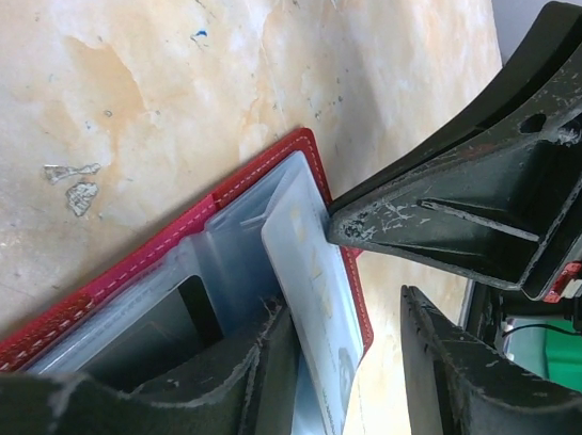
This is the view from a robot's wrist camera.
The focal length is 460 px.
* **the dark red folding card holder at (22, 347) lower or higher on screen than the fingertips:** lower
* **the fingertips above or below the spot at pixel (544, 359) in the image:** above
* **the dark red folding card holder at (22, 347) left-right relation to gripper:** left
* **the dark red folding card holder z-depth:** 0.086 meters
